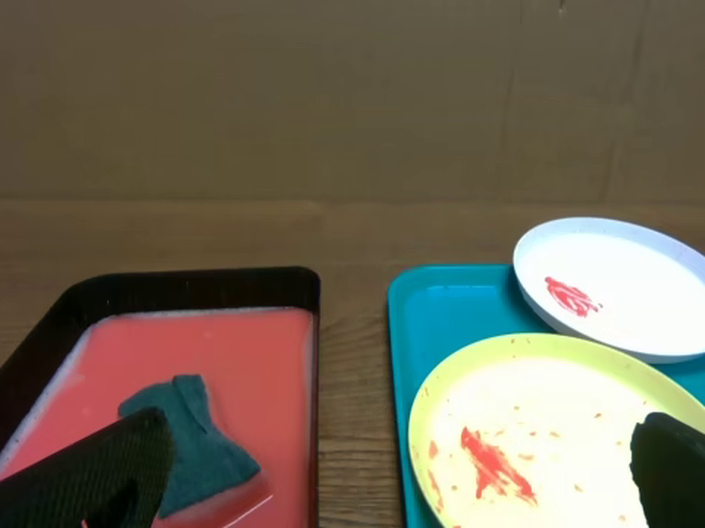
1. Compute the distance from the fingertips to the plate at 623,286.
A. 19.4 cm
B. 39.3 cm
B
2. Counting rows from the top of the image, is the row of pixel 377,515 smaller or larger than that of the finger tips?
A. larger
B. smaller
A
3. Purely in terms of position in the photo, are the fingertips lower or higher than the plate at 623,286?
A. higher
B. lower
B
